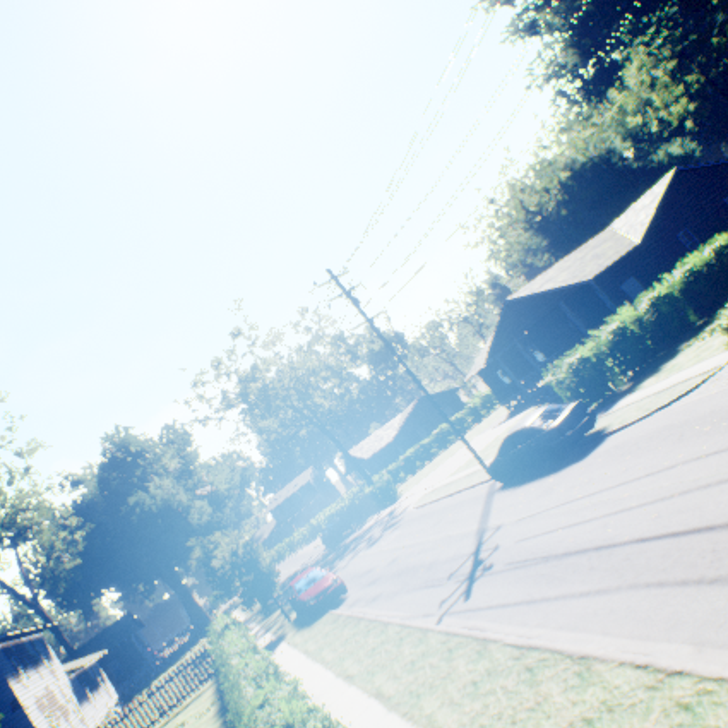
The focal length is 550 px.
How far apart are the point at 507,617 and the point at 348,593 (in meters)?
13.5

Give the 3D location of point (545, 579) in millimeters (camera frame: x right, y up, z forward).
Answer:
(3391, -4144, 10448)

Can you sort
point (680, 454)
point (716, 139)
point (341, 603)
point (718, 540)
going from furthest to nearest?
point (716, 139) > point (341, 603) > point (680, 454) > point (718, 540)

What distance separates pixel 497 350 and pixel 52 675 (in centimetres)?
3591

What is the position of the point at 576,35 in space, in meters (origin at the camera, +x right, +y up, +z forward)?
(16.60, 25.91, 48.21)

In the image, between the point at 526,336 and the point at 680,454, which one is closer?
the point at 680,454

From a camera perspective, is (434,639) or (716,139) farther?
(716,139)

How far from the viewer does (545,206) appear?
226 feet

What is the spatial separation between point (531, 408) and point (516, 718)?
112ft

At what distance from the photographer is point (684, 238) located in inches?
1651

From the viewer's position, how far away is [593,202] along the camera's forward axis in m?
63.8

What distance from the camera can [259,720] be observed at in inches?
305

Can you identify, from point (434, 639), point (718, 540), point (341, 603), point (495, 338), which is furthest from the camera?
point (495, 338)

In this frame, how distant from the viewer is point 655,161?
61953 mm

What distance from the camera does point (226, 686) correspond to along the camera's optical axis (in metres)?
10.9

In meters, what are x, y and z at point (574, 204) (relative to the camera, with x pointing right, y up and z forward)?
(22.11, 16.58, 62.92)

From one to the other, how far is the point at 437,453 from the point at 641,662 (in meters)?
55.6

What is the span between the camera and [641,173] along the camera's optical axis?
6415 cm

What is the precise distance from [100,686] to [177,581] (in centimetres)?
2758

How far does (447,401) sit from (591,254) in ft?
130

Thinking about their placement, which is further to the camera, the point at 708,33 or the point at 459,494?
the point at 708,33

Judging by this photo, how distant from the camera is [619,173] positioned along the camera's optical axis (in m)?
64.8

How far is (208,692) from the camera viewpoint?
73.8 feet
